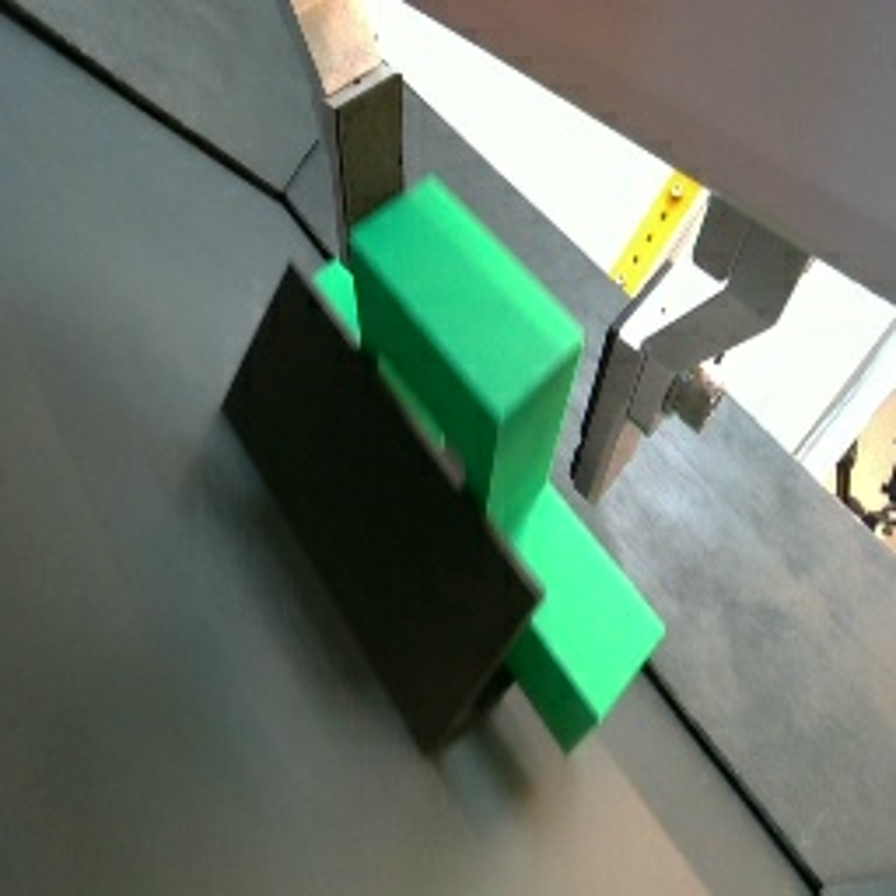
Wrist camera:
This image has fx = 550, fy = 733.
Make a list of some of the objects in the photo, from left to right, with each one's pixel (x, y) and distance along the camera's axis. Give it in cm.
- green rectangular block: [334, 285], 21.7 cm
- black rectangular panel: [414, 568], 15.7 cm
- green rectangular block: [442, 302], 14.0 cm
- green rectangular block: [593, 631], 16.3 cm
- yellow perforated bracket: [680, 194], 51.3 cm

